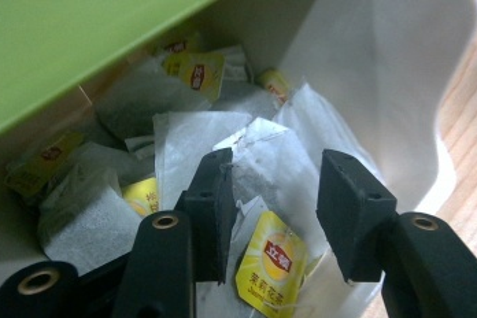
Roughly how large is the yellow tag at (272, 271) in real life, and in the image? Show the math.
Actual size ≈ 3.0 cm
Endpoints: (258, 309), (290, 229)
Size in the image = √((290 − 258)² + (309 − 229)²) = 86 px
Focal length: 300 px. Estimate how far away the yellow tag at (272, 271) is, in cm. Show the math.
Distance from the camera = focal length × actual size / size in the image = 300 × 3.0 / 86 = 10.5 cm
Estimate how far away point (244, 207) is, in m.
0.103
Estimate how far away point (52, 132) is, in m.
0.133
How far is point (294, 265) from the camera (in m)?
0.106
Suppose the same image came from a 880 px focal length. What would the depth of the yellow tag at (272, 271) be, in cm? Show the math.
Distance from the camera = focal length × actual size / size in the image = 880 × 3.0 / 86 = 30.7 cm
